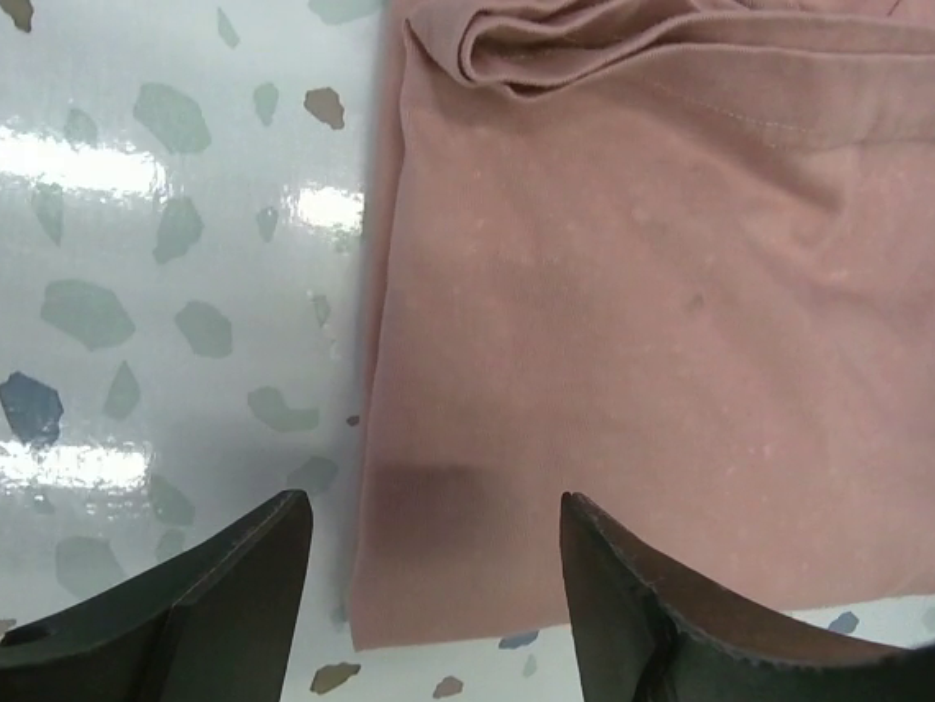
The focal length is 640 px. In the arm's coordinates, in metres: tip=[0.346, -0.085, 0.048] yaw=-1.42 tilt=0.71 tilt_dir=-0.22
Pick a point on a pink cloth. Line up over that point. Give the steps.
Pink cloth: at (678, 228)
Spot straight below the gripper: (405, 470)
Gap right in the image ≈ 0.081 m
Gap up in the image ≈ 0.066 m
Image right, in the arm's axes = (cos(yaw), sin(yaw)) = (cos(-1.42), sin(-1.42)) = (0.150, -0.989)
Image up, in the arm's axes = (-sin(yaw), cos(yaw)) = (0.989, 0.150)
Move = gap right × image right + gap up × image up = 0.081 × (0.150, -0.989) + 0.066 × (0.989, 0.150) = (0.077, -0.070) m
New position = tip + move = (0.346, -0.085) + (0.077, -0.070) = (0.423, -0.155) m
Length of the move = √(0.077² + (-0.070)²) = 0.104 m
Already lined up (within 0.02 m)? 0.104 ≥ 0.02, so no
